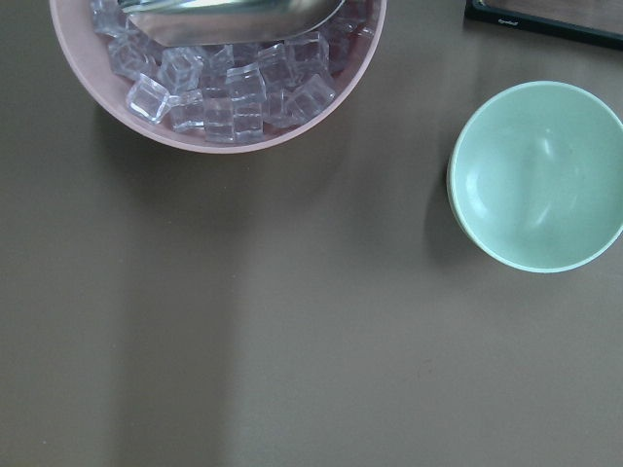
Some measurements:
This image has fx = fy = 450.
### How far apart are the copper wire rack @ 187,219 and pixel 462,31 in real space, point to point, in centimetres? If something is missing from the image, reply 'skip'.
skip

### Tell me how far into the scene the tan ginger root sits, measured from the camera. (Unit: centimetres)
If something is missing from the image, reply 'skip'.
skip

### How far into the scene is the green bowl, counting from the camera, in centimetres? If something is missing from the image, reply 'skip'.
Approximately 36.5 centimetres

